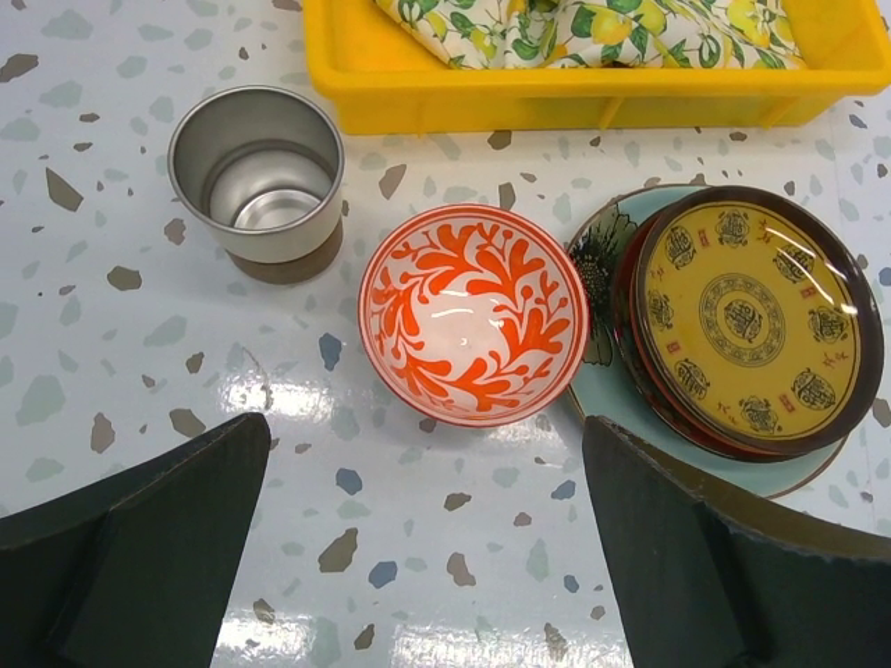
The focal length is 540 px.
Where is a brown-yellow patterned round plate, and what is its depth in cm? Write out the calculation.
Pixel: (759, 313)
Opposite edges: (696, 194), (822, 445)
Size in the image = √((822 − 696)² + (445 − 194)²) = 281 px
Physical size ≈ 14.9 cm
Depth = focal length × physical size ÷ size in the image = 540 × 14.9 ÷ 281 = 28.6 cm
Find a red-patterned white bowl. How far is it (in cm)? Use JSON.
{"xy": [475, 306], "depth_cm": 31.2}
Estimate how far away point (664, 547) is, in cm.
9.3
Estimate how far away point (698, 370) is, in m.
0.287
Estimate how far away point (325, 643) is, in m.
0.270
